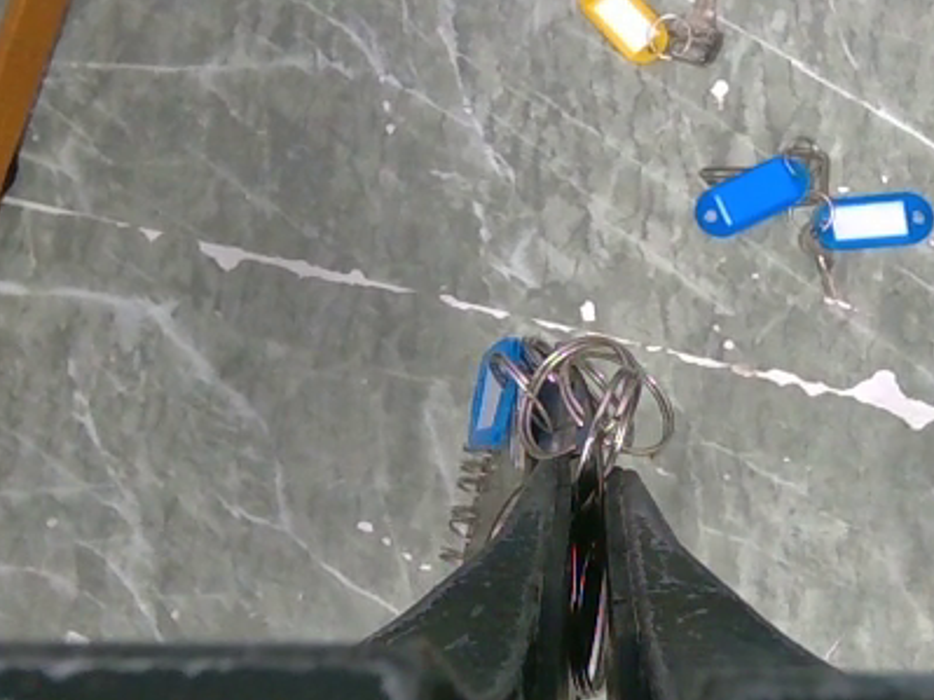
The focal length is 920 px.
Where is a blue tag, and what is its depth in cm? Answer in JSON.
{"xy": [761, 193], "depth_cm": 37.9}
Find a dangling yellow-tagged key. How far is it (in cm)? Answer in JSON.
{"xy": [612, 5], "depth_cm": 40.0}
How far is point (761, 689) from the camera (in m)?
0.035
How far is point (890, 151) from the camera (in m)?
0.385
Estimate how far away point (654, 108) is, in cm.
39.6
